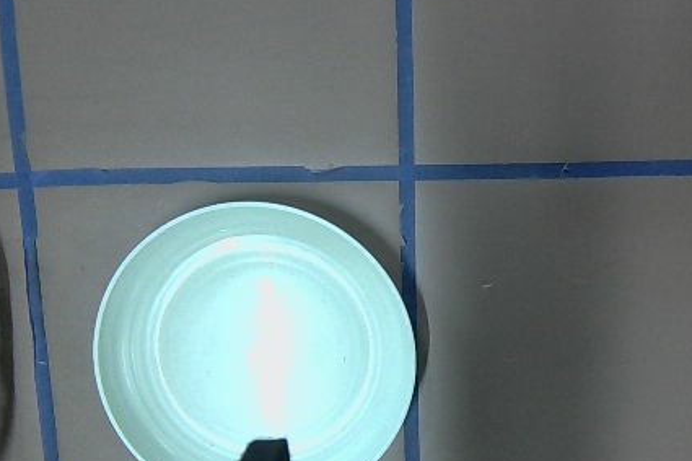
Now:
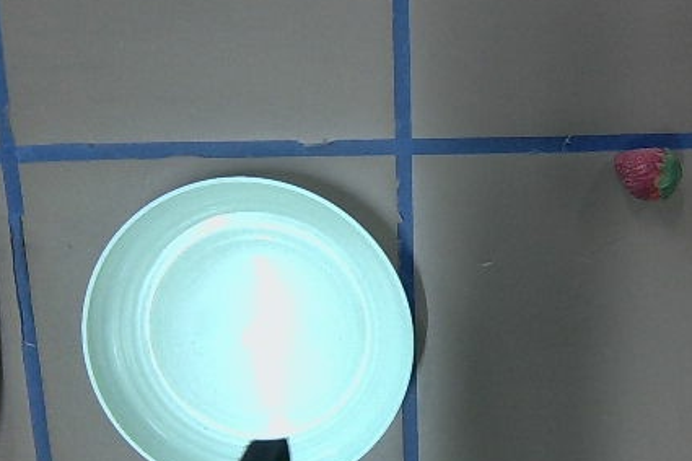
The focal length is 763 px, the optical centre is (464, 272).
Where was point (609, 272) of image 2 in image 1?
[606, 294]
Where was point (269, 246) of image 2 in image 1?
[276, 268]
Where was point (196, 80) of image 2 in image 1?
[206, 108]
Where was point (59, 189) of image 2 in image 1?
[72, 212]
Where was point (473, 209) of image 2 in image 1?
[473, 232]
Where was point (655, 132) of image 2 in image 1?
[650, 159]
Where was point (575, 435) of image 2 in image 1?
[573, 453]
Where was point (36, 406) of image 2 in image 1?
[47, 423]
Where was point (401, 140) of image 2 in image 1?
[404, 166]
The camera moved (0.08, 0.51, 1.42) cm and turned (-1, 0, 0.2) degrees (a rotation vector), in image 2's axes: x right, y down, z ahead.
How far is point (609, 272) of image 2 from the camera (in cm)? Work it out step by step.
Match in image 1: (606, 294)
Lens distortion: small
Corrected for the turn = (606, 294) rotated by (1, 0, -0.2) degrees = (606, 280)
Shift in y = 280 - 272 = 8 px, too small to triangulate
Depth by eye ≈ 47.9 cm
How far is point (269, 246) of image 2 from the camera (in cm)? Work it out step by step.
Match in image 1: (276, 268)
Lens distortion: small
Corrected for the turn = (276, 268) rotated by (1, 0, -0.2) degrees = (276, 255)
Shift in y = 255 - 246 = 9 px, too small to triangulate
Depth by eye ≈ 46.5 cm
